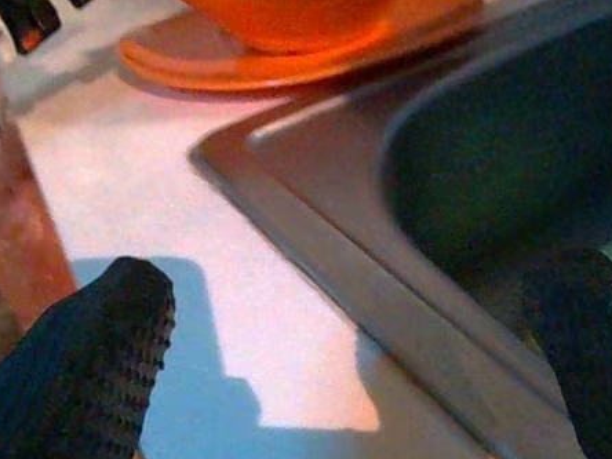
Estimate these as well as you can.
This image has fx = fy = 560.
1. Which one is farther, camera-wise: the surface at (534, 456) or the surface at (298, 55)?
The surface at (298, 55), I'd say.
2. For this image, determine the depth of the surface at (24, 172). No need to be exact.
Looks like 32 centimetres.
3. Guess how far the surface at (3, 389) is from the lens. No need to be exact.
Close to 6 centimetres.
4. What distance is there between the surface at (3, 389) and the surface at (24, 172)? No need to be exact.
~29 centimetres
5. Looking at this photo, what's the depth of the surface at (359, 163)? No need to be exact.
The depth is 24 centimetres.
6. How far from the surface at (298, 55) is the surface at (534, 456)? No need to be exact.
It's about 28 centimetres.
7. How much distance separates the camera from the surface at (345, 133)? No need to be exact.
Approximately 26 centimetres.
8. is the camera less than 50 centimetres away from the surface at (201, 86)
Yes.
